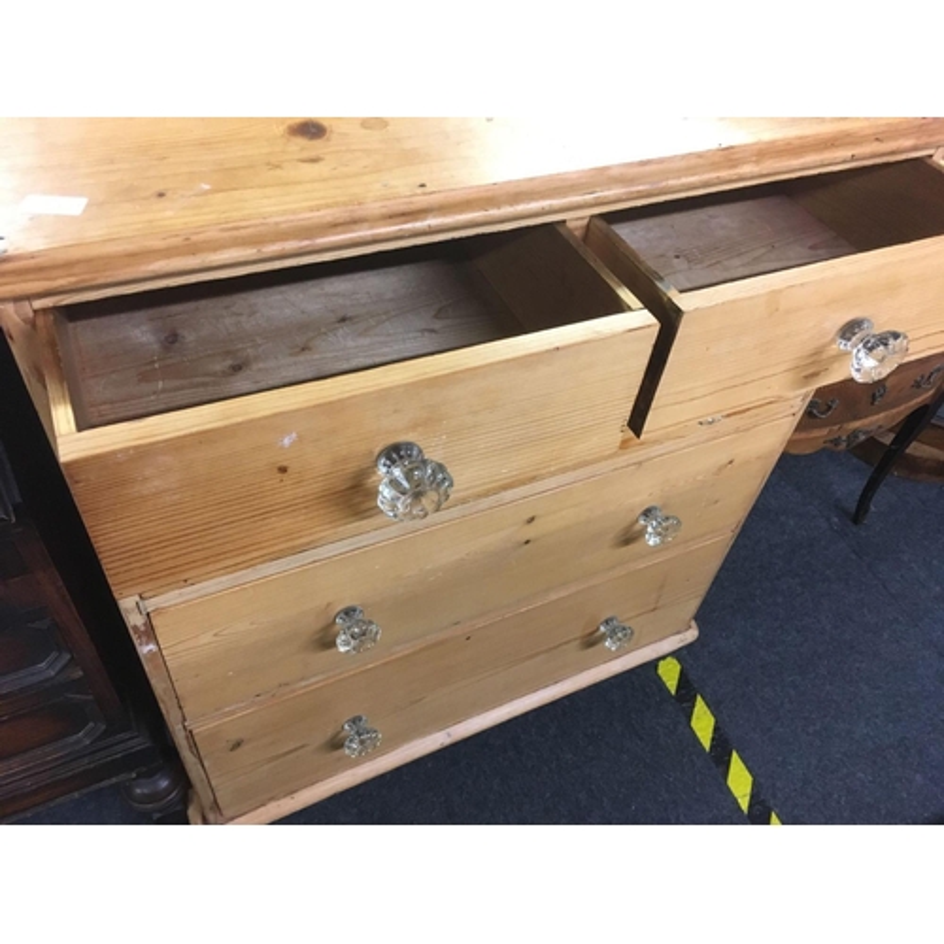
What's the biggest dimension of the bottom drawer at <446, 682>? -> Best guess, 0.77 m.
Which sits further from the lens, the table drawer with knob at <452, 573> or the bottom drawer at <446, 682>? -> The more distant is the bottom drawer.
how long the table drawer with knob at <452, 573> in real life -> It's about 0.78 m long.
